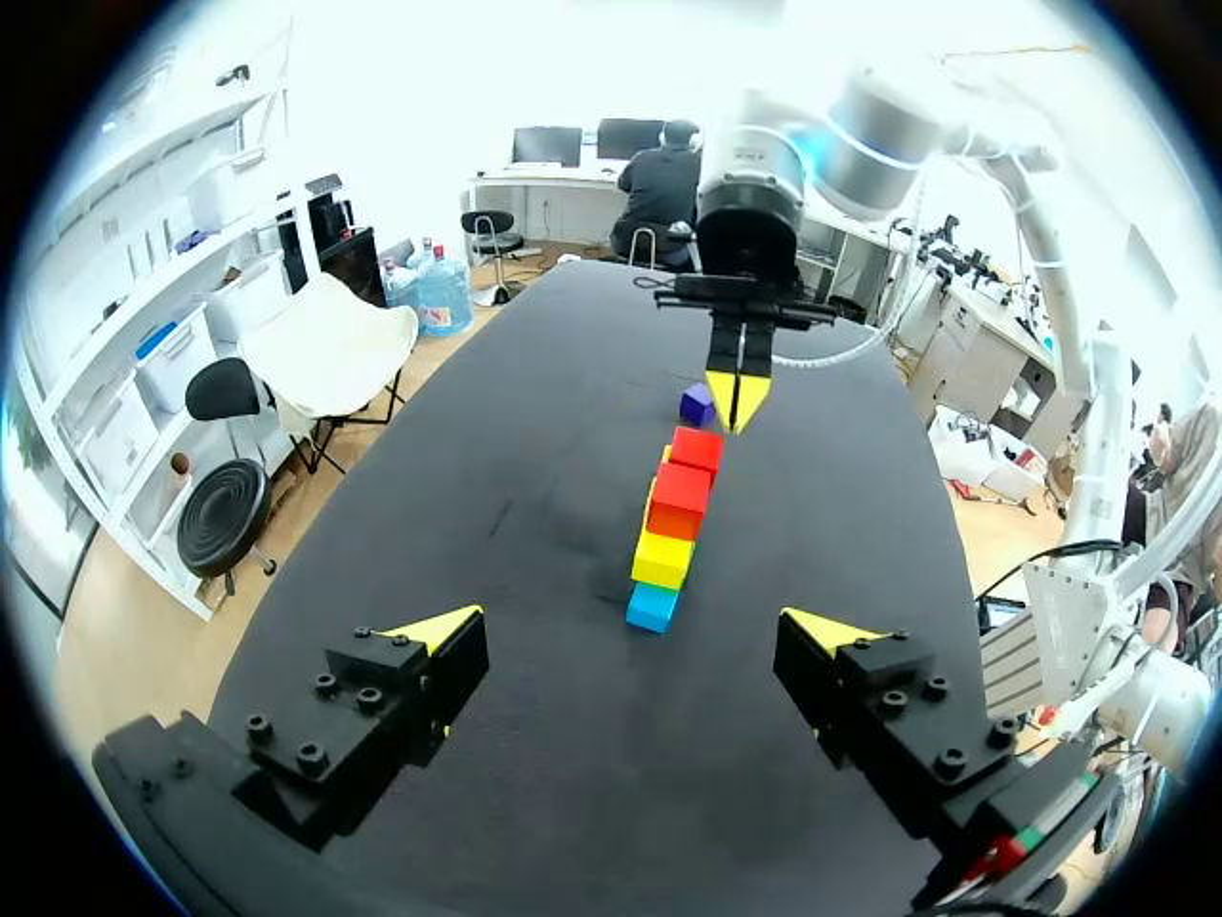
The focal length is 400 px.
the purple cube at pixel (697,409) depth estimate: 42.6 centimetres
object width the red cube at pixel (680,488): 3.0 centimetres
